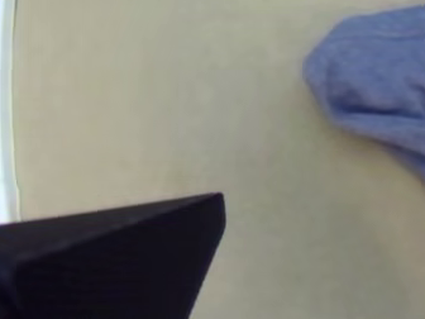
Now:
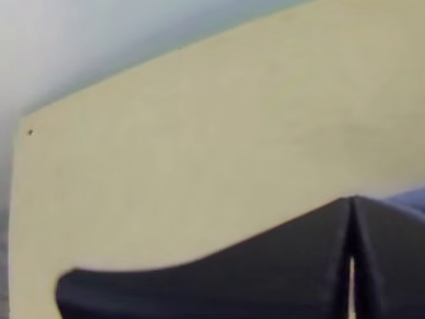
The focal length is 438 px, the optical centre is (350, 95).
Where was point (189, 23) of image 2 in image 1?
out of view
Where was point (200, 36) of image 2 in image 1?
out of view
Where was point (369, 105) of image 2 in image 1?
out of view
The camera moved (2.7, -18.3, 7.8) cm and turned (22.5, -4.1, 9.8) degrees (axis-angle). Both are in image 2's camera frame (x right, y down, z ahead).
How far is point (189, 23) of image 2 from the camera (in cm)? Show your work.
In image 1: out of view, so can't triangulate
Estimated depth ≈ 41.6 cm
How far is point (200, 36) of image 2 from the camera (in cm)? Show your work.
In image 1: out of view, so can't triangulate
Estimated depth ≈ 43.2 cm
